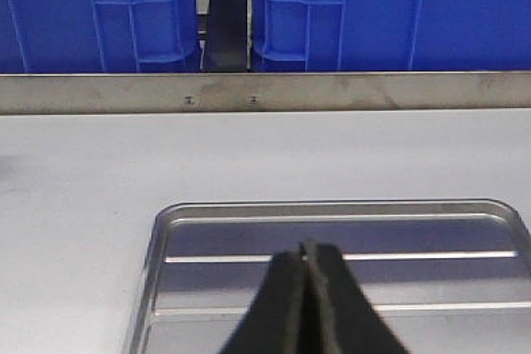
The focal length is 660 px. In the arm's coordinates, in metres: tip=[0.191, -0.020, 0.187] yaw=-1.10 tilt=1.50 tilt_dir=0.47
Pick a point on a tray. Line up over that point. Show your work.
Tray: at (434, 327)
Going straight down, the gripper lands: below the picture
Offset right in the picture: about 0.067 m
Offset up in the picture: about 0.186 m
Picture right, in the arm's axes = (cos(yaw), sin(yaw)) = (cos(-1.10), sin(-1.10)) = (0.454, -0.891)
Picture up, in the arm's axes = (-sin(yaw), cos(yaw)) = (0.891, 0.454)
Move = offset right * picture right + offset up * picture up = 0.067 * (0.454, -0.891) + 0.186 * (0.891, 0.454) = (0.196, 0.025) m
Goal = tip + move = (0.191, -0.020) + (0.196, 0.025) = (0.387, 0.005) m
Distance to move = sqrt(0.196^2 + 0.025^2) = 0.198 m
Lined up to begin with (within 0.02 m)? 0.198 >= 0.02, so no
